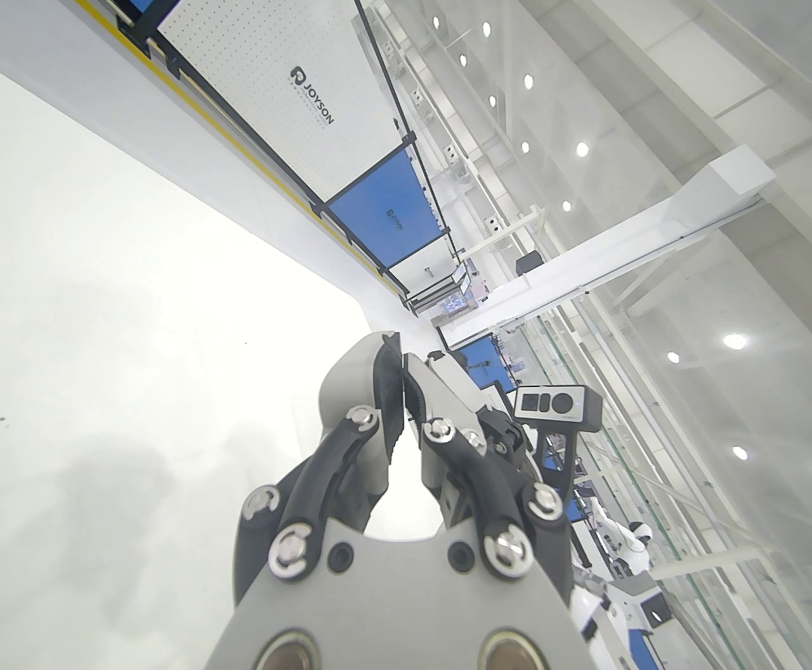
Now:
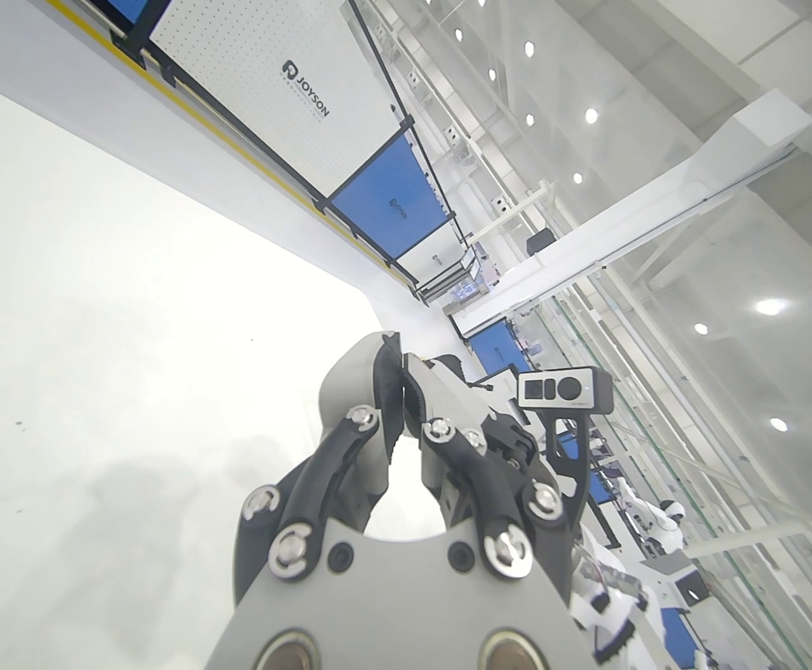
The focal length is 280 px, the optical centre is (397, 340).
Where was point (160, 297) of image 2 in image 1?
[155, 292]
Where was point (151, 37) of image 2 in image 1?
[159, 27]
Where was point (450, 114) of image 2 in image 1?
[450, 134]
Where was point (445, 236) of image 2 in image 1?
[438, 250]
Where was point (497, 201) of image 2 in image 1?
[490, 220]
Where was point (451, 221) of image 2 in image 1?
[445, 235]
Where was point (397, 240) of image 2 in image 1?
[391, 250]
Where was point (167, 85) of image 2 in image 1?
[171, 76]
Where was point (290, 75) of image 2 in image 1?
[298, 80]
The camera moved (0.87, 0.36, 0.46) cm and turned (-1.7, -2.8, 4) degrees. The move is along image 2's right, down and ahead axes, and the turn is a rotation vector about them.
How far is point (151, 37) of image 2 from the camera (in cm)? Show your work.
Same point in image 1: (159, 27)
Lens distortion: small
Corrected for the turn = (159, 27) rotated by (1.7, 2.8, -4) degrees = (154, 38)
Disparity in x = 154 - 151 = 3 px, too small to triangulate
Estimated depth ~ 109.7 cm
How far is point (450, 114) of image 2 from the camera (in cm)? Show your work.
Same point in image 1: (450, 134)
Lens distortion: small
Corrected for the turn = (450, 134) rotated by (1.7, 2.8, -4) degrees = (450, 115)
Disparity in y = 115 - 114 = 1 px, too small to triangulate
Estimated depth ~ 401.2 cm
